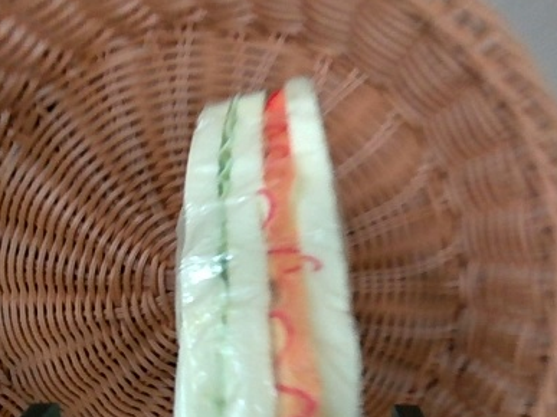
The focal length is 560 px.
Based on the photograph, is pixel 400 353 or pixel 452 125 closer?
pixel 452 125

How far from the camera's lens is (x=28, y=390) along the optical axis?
261 mm

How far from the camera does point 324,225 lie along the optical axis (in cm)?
17.2

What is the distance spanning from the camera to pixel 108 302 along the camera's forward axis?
254 millimetres

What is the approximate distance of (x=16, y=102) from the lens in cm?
23.6

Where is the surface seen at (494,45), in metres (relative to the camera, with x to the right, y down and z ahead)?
(0.070, -0.053, 0.185)

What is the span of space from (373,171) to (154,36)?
106mm

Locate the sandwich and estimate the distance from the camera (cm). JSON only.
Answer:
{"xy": [265, 314], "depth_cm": 15.1}

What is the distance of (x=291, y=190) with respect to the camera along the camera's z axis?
0.588 feet

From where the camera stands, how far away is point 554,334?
0.647ft

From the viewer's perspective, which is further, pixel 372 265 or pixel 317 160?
pixel 372 265

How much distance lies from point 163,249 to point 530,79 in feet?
0.53

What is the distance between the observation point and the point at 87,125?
0.24m

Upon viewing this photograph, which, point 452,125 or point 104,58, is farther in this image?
point 104,58

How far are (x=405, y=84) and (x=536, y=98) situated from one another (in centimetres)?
4.9

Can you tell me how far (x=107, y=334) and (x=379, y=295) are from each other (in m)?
0.13

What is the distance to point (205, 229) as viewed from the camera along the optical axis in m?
0.18

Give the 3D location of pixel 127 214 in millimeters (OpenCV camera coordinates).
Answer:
(-68, 3, 249)
